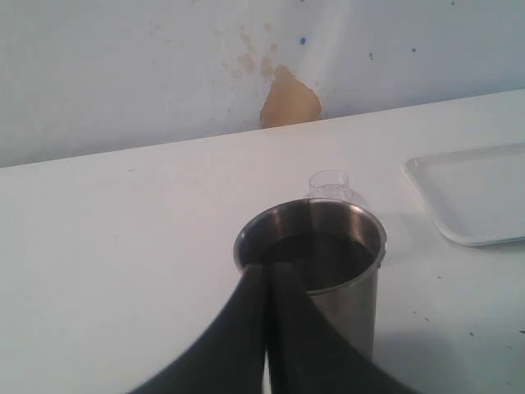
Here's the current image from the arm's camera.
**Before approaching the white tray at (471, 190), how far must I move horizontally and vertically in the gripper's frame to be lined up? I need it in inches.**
right: 9.2in, then down: 4.0in

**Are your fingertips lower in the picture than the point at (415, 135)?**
yes

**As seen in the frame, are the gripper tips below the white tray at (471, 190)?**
yes

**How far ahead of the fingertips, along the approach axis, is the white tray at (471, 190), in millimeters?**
322mm

